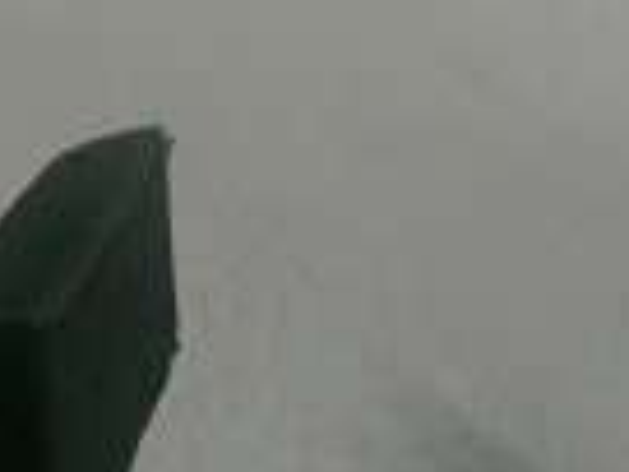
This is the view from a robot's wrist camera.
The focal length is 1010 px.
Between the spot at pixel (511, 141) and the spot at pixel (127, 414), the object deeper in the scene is the spot at pixel (511, 141).
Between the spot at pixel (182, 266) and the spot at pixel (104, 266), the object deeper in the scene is the spot at pixel (182, 266).
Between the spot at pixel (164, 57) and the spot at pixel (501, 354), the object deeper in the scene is the spot at pixel (164, 57).
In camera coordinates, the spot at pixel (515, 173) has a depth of 17.2cm.
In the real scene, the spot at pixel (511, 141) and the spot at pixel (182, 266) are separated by 6.1cm, point to point.
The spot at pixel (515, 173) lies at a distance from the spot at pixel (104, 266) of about 10.6cm.
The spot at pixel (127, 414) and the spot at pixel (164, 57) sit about 11.8cm from each other.
